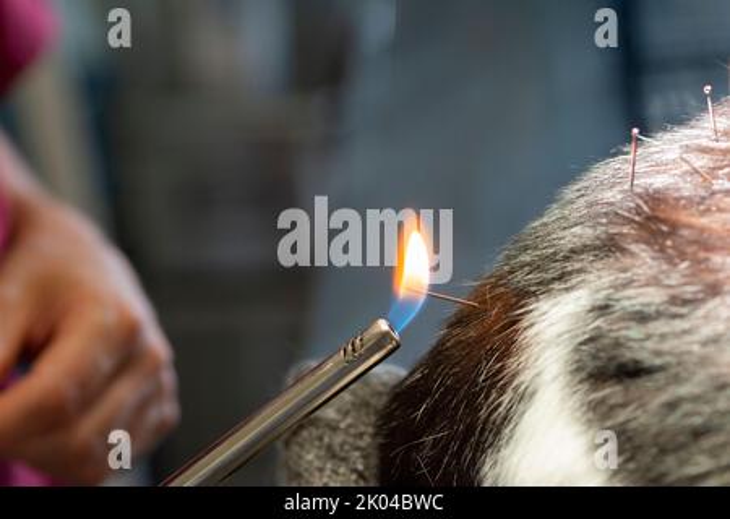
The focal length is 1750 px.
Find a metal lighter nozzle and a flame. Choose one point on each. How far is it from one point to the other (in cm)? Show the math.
Metal lighter nozzle: pixel (289, 406), depth ~ 47.1 cm
Flame: pixel (409, 278), depth ~ 49.0 cm
Gap across the image ~ 4.7 cm
Depth gap = 49.0 - 47.1 = 1.9 cm
Distance = sqrt(gap across the image**2 + depth gap**2) = sqrt(4.7**2 + 1.9**2) = 5.1 cm
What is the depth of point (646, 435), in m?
0.44
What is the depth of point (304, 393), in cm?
46.9
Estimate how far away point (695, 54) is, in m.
0.51
